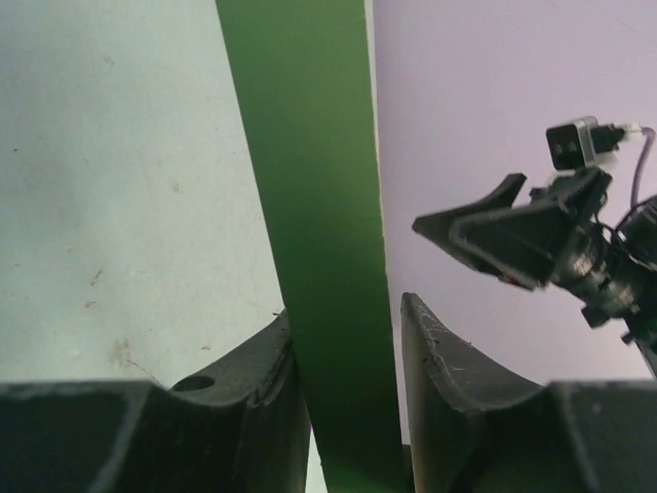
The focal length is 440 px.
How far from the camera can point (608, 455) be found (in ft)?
0.095

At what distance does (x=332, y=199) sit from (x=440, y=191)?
2.362 feet

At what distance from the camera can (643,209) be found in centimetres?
35.1

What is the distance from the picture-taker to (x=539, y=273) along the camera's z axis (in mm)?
317

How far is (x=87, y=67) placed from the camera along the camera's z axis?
0.146 m

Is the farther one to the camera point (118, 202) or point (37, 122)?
point (118, 202)

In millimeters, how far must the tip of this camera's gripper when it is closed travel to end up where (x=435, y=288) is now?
687

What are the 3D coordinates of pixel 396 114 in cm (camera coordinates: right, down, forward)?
(11.7, -22.4, 74.1)

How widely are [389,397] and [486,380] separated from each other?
2.2 centimetres

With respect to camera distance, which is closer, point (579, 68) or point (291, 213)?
point (291, 213)

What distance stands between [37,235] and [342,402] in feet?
0.327

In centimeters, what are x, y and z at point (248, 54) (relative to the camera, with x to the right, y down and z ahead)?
(-1.1, -2.6, 6.2)

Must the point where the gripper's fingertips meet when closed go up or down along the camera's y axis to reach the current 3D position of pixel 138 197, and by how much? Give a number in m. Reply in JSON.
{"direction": "up", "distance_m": 0.036}

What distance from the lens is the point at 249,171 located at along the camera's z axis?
0.260m

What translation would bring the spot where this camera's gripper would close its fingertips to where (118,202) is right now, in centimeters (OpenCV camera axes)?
(-8.5, -3.3, 1.1)

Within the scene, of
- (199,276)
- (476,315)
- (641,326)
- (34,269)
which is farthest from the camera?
(476,315)

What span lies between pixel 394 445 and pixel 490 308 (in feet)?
2.495

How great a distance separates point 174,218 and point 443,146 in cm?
62.5

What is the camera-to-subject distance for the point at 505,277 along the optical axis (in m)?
0.357

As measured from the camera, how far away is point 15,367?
0.406 feet

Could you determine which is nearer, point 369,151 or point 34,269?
point 369,151

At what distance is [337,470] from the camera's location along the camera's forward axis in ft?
0.312

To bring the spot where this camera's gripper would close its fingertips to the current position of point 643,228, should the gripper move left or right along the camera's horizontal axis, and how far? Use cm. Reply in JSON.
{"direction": "right", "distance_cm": 24.9}

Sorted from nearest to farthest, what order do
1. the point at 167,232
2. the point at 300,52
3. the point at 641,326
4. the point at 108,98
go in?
the point at 300,52
the point at 108,98
the point at 167,232
the point at 641,326

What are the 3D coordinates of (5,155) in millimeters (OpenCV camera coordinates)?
(-83, -23, 121)

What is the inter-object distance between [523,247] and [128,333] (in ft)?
0.873

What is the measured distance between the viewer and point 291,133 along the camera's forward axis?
6.6 cm
